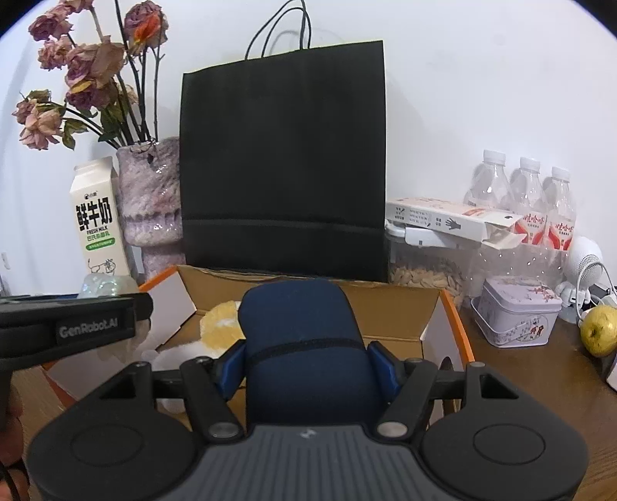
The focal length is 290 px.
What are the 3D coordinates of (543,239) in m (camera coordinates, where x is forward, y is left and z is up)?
(0.301, -0.330, 0.054)

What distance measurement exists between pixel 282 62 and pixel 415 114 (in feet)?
0.64

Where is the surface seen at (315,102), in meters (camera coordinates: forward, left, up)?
(0.252, -0.007, 0.178)

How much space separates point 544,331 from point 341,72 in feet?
1.25

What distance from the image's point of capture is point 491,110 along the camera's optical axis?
29.3cm

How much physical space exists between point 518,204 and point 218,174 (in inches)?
15.85

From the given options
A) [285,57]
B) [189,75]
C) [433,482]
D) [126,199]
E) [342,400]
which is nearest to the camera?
[433,482]

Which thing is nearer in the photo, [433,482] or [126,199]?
[433,482]

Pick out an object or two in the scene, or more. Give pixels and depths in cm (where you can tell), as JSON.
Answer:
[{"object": "tin", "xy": [520, 311], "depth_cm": 26.1}, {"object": "yellow-green fruit", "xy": [600, 331]}, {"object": "black paper bag", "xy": [286, 162], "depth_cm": 28.8}, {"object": "open cardboard box", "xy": [385, 308], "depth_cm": 29.9}, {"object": "brown wooden table", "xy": [539, 385], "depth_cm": 21.6}]

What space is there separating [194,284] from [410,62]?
16.72 inches

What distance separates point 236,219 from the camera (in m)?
0.33

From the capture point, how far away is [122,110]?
280mm

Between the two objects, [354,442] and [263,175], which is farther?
[263,175]

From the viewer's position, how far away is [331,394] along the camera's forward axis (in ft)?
0.35

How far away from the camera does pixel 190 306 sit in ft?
1.17

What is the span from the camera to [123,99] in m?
0.28

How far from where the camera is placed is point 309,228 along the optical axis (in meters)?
0.31

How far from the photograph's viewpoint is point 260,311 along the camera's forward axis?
0.14 metres
